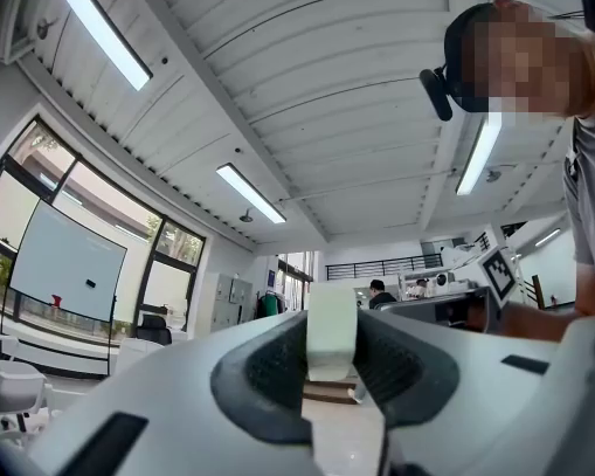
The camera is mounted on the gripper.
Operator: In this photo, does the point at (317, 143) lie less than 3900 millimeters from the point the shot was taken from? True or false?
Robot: True.
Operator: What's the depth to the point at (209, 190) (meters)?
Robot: 2.657 meters.
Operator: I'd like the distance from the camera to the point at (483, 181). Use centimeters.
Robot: 170.4 centimeters.
